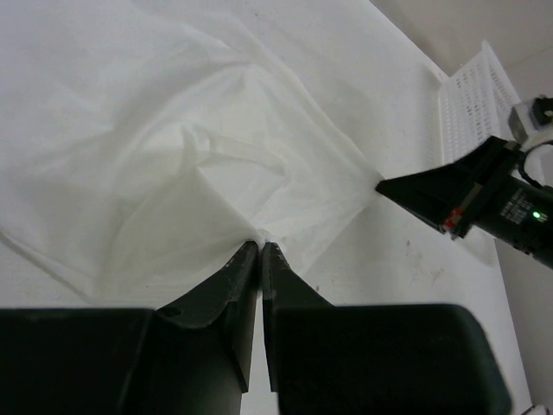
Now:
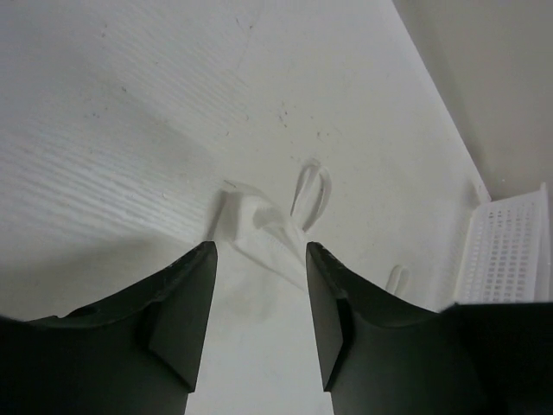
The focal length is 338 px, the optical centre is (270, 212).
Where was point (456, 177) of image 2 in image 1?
[406, 62]
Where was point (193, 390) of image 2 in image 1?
on the gripper
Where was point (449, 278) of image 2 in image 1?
[430, 143]
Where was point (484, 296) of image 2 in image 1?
[463, 144]
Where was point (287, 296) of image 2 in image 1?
[267, 119]
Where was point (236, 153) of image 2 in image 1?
[196, 22]
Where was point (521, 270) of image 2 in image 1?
[485, 110]
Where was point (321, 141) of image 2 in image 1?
[260, 20]
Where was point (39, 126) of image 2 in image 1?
out of view
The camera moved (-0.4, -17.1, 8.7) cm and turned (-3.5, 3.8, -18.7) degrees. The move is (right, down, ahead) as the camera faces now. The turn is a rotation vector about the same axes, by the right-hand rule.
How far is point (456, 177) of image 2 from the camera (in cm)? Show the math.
Same point in image 1: (406, 62)
Lens distortion: small
With the camera's turn undone = (406, 62) rotated by (3.5, -3.8, 18.7) degrees = (428, 90)
Shift in y = 90 − 177 = -87 px
Pixels from centre = 90 − 212 = -122 px
Depth = (focal length × move down − pixels from centre × move ahead) / shift = (338 × (-17.1) − (-122) × 8.7) / (-87) = (-5779.8 − (-1061.4)) / (-87) = -4718.4 / (-87) = 54.2 cm
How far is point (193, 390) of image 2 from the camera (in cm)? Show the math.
Same point in image 1: it moves with the camera, so can't triangulate
Estimated depth ≈ 11.2 cm
